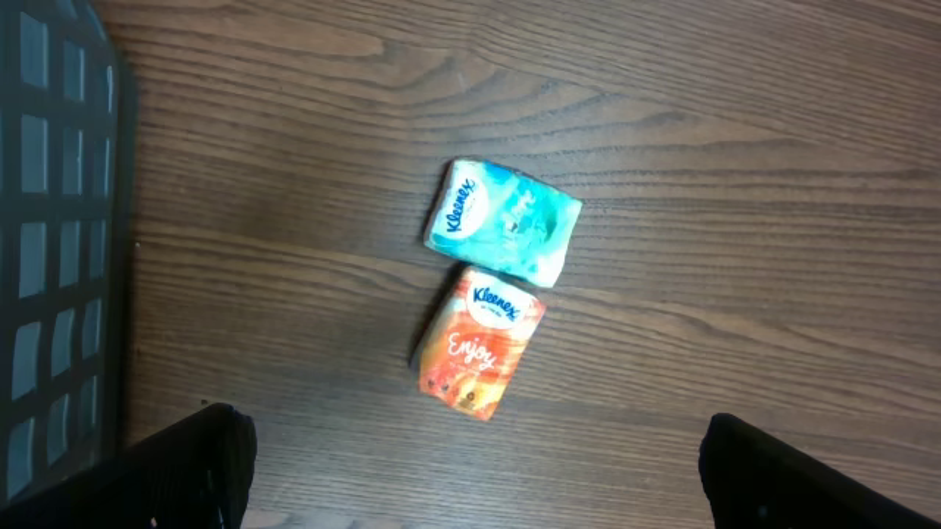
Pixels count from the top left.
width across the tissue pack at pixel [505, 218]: 7.5 cm
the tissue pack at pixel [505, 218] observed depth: 25.7 cm
